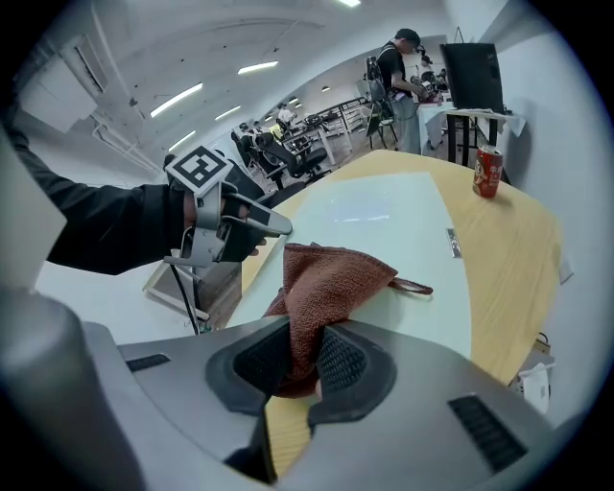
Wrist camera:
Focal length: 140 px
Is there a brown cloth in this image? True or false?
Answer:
true
